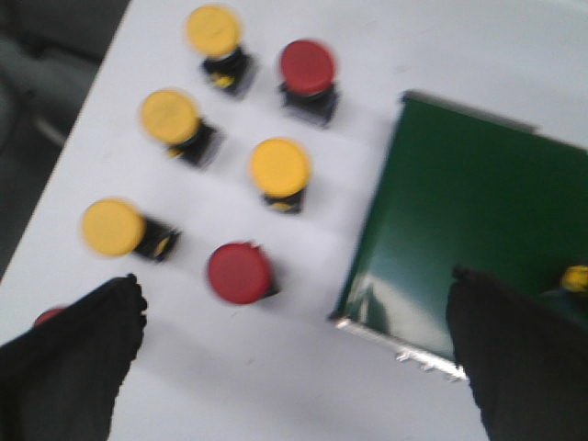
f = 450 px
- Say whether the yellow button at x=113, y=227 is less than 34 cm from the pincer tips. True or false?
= True.
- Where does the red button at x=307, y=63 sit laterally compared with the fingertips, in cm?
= right by 1.1
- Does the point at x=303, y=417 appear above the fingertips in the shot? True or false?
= False.
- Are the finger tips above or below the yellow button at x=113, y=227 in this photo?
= Below.
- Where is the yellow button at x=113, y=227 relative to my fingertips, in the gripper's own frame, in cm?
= left by 10.7, down by 3.9 and forward by 15.5
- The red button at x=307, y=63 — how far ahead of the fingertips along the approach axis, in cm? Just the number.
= 20.1
